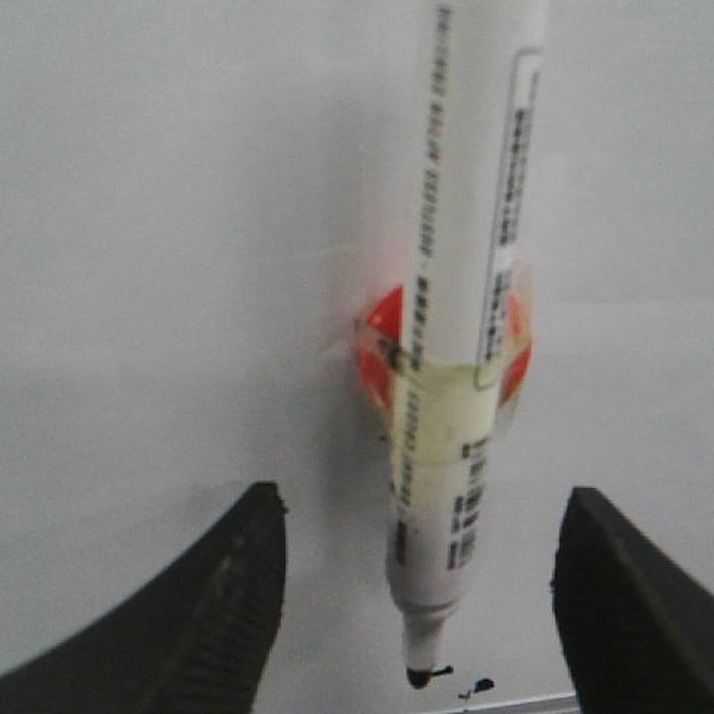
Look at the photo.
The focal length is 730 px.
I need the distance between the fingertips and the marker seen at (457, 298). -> ~4.2 centimetres.
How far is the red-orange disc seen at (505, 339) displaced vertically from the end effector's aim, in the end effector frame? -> Up: 3.2 centimetres.
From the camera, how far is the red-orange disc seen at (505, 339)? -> ~10.8 centimetres.
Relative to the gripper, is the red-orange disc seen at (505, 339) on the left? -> No.
